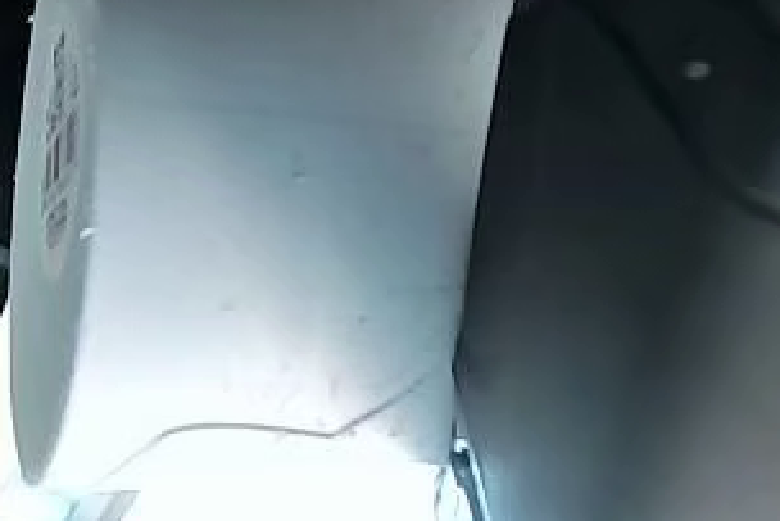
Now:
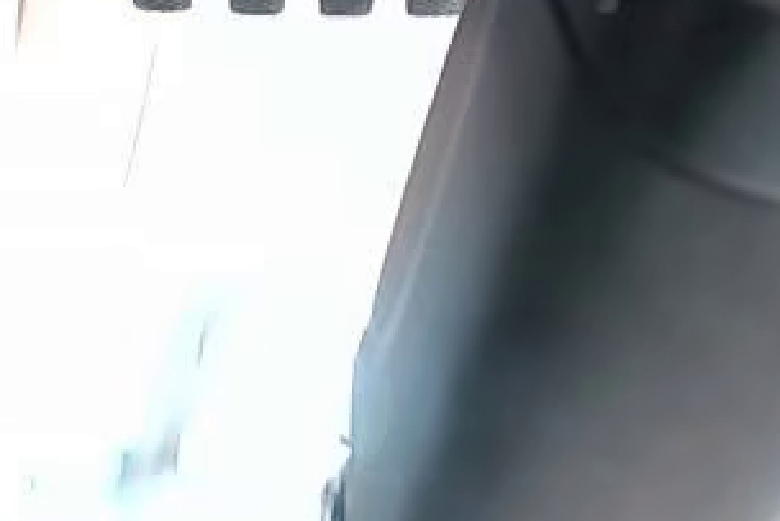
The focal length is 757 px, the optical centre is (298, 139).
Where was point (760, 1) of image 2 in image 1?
on the gripper
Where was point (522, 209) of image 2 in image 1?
on the gripper
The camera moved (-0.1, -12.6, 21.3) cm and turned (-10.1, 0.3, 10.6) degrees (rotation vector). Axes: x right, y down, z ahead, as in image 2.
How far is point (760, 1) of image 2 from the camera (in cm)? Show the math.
In image 1: it moves with the camera, so can't triangulate
Estimated depth ~ 4.6 cm
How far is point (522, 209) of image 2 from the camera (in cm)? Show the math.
In image 1: it moves with the camera, so can't triangulate
Estimated depth ~ 6.1 cm
